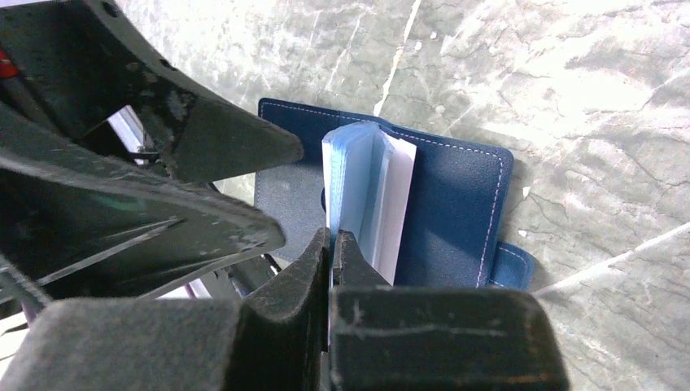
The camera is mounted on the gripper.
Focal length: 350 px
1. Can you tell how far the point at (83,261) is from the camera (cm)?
11.8 cm.
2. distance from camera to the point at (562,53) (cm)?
12.5 cm.
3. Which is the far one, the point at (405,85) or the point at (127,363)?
The point at (405,85).
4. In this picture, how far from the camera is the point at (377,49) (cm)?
18.1 cm.
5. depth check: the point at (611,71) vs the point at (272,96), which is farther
The point at (272,96).
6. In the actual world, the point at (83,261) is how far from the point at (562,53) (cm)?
18.1 cm.
